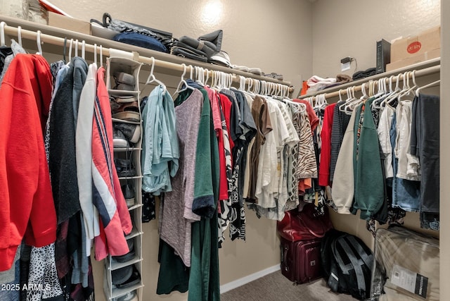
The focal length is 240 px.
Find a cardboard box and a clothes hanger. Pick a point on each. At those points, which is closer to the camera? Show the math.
Cardboard box: pixel (414, 60), depth ≈ 163.4 cm
Clothes hanger: pixel (153, 78), depth ≈ 139.1 cm
Depths: 139.1 < 163.4
Answer: clothes hanger
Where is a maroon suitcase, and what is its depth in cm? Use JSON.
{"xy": [301, 260], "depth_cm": 215.1}
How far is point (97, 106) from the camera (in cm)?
108.5
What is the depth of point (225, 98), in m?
1.45
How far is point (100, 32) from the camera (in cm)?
142.7
